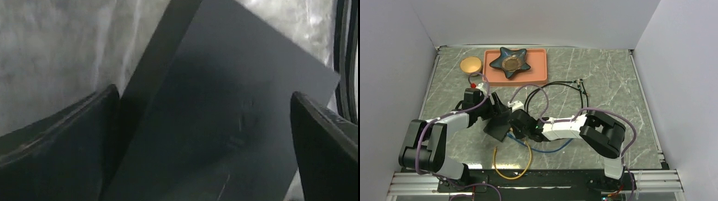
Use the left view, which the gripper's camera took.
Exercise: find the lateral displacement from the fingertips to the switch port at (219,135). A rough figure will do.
7 mm to the right
